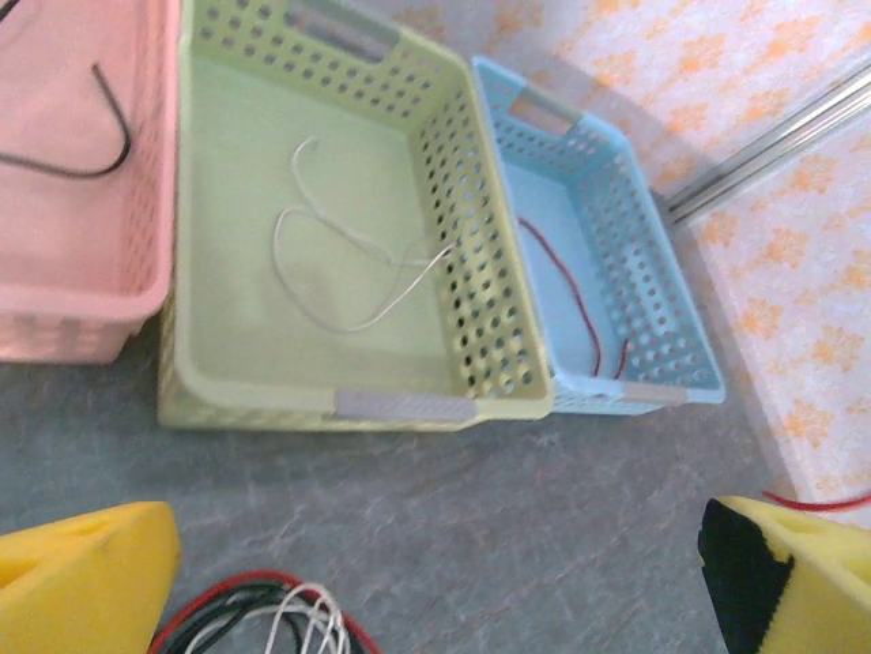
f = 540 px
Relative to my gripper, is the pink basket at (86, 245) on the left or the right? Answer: left
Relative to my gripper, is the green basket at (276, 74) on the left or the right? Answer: left
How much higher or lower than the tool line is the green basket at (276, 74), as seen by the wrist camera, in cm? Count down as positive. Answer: -7.0
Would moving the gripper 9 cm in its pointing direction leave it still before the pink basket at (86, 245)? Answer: yes
